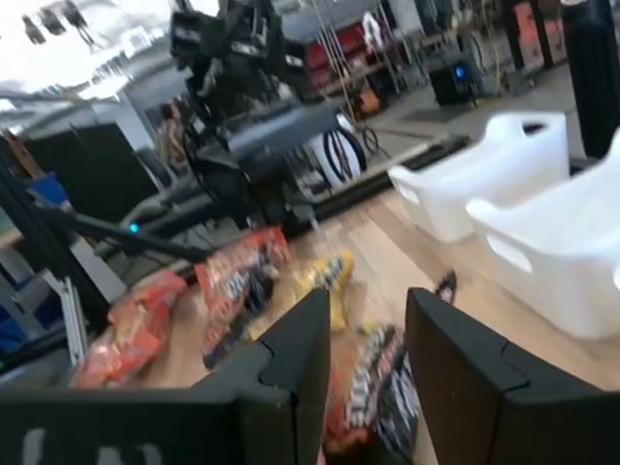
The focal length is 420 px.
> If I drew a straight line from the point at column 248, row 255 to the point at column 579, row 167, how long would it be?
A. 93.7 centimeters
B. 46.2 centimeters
B
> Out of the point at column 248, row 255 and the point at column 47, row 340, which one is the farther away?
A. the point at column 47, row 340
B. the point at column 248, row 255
A
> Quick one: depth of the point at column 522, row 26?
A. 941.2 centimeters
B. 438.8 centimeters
B
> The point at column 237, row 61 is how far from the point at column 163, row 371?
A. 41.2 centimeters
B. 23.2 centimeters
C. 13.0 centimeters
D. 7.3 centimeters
A
